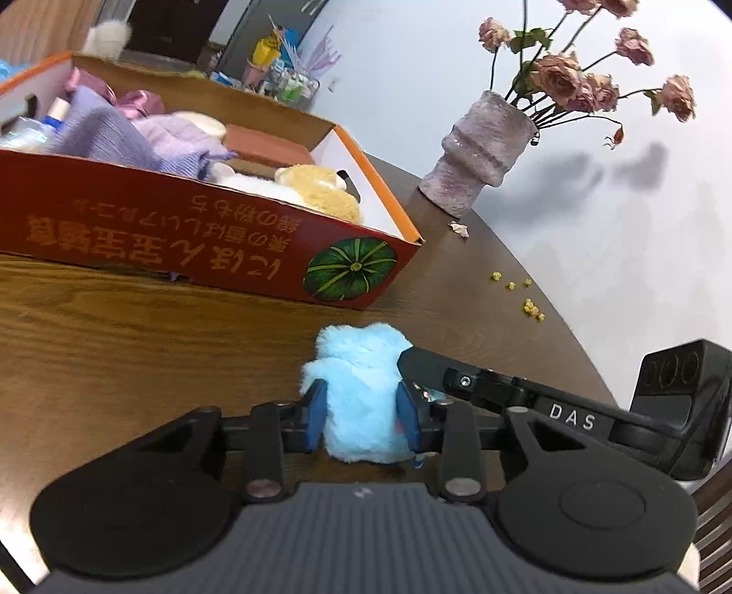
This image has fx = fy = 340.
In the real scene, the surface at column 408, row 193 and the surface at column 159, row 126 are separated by 417 mm, point to point.
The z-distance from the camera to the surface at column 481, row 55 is 806 mm.
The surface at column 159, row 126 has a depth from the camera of 200 mm.
